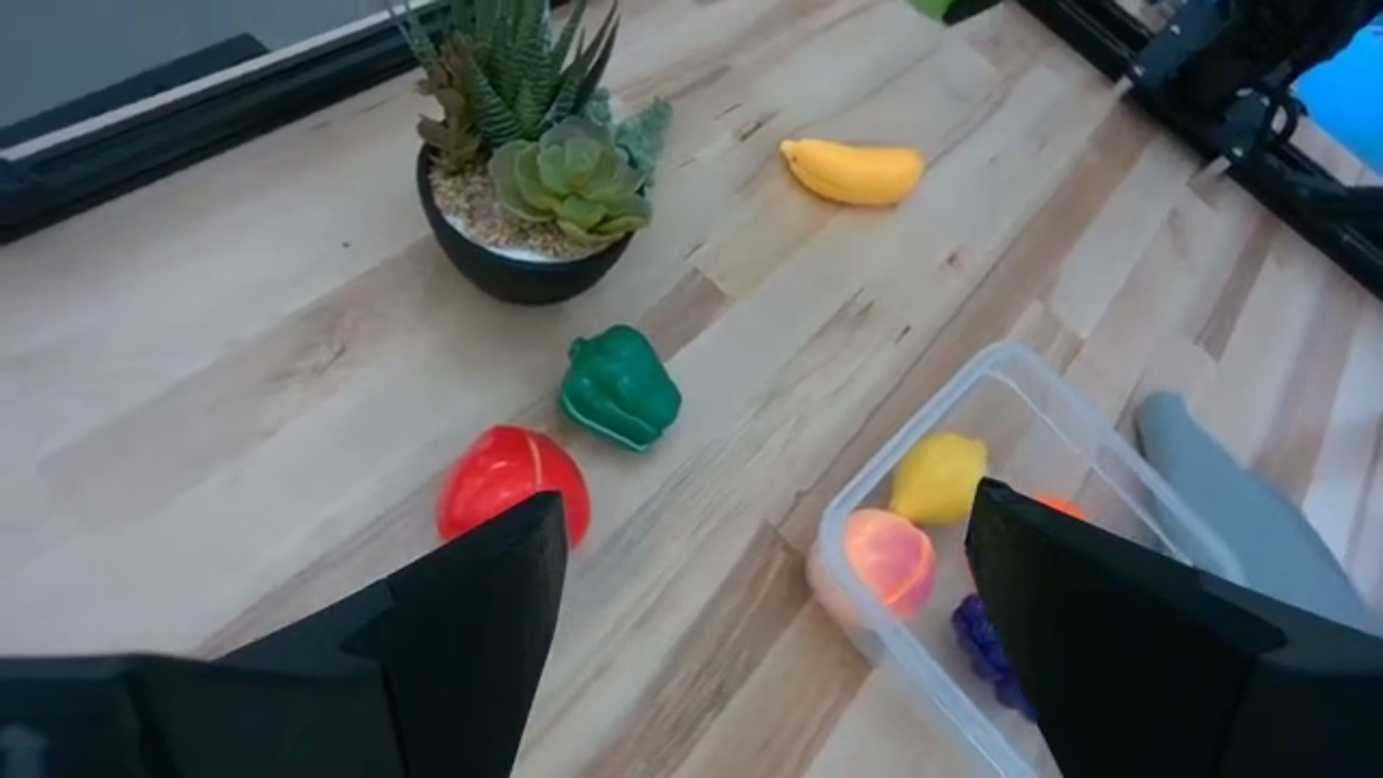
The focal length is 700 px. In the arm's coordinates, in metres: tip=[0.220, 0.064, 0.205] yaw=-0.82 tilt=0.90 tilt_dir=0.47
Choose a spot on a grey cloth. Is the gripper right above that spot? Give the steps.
Grey cloth: at (1245, 511)
Spot straight below the gripper: (555, 680)
Offset right in the image ≈ 0.391 m
Offset up in the image ≈ 0.101 m
Image right, in the arm's axes = (cos(yaw), sin(yaw)) = (cos(-0.82), sin(-0.82)) = (0.682, -0.731)
Image up, in the arm's axes = (-sin(yaw), cos(yaw)) = (0.731, 0.682)
Move = offset right * image right + offset up * image up = 0.391 * (0.682, -0.731) + 0.101 * (0.731, 0.682) = (0.340, -0.217) m
Goal = tip + move = (0.220, 0.064) + (0.340, -0.217) = (0.560, -0.153) m
Distance to move = sqrt(0.340^2 + (-0.217)^2) = 0.403 m
Lined up (within 0.02 m)? 0.403 >= 0.02, so no
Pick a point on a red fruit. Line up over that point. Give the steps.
Red fruit: at (515, 465)
Spot straight below the gripper: (555, 680)
Offset right in the image ≈ -0.029 m
Offset up in the image ≈ 0.071 m
Image right, in the arm's axes = (cos(yaw), sin(yaw)) = (cos(-0.82), sin(-0.82)) = (0.682, -0.731)
Image up, in the arm's axes = (-sin(yaw), cos(yaw)) = (0.731, 0.682)
Move = offset right * image right + offset up * image up = -0.029 * (0.682, -0.731) + 0.071 * (0.731, 0.682) = (0.032, 0.070) m
Goal = tip + move = (0.220, 0.064) + (0.032, 0.070) = (0.252, 0.134) m
Distance to move = sqrt(0.032^2 + 0.070^2) = 0.077 m
Lined up to begin with (within 0.02 m)? 0.077 >= 0.02, so no
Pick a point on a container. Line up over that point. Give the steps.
Container: at (1010, 379)
Spot straight below the gripper: (555, 680)
Offset right in the image ≈ 0.209 m
Offset up in the image ≈ 0.144 m
Image right, in the arm's axes = (cos(yaw), sin(yaw)) = (cos(-0.82), sin(-0.82)) = (0.682, -0.731)
Image up, in the arm's axes = (-sin(yaw), cos(yaw)) = (0.731, 0.682)
Move = offset right * image right + offset up * image up = 0.209 * (0.682, -0.731) + 0.144 * (0.731, 0.682) = (0.248, -0.055) m
Goal = tip + move = (0.220, 0.064) + (0.248, -0.055) = (0.468, 0.009) m
Distance to move = sqrt(0.248^2 + (-0.055)^2) = 0.254 m
Lined up to begin with (within 0.02 m)? 0.254 >= 0.02, so no
